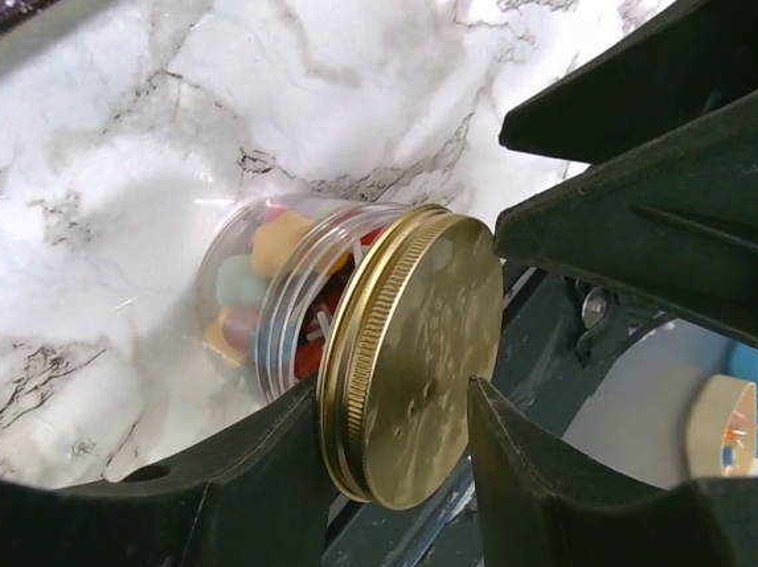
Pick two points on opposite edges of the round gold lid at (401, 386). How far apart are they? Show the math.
Actual span ≈ 7.8 cm
Edge pixels: (371, 500), (449, 212)
Apparent span = √((449 - 371)² + (500 - 212)²) = 298 px
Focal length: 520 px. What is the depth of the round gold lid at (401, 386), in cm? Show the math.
Depth = focal length × actual span / apparent span = 520 × 7.8 / 298 = 13.6 cm
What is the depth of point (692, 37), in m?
0.161
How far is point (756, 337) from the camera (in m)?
0.130
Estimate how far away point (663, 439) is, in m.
0.544
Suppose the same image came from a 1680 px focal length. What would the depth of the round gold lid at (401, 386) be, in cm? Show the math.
Depth = focal length × actual span / apparent span = 1680 × 7.8 / 298 = 44.0 cm
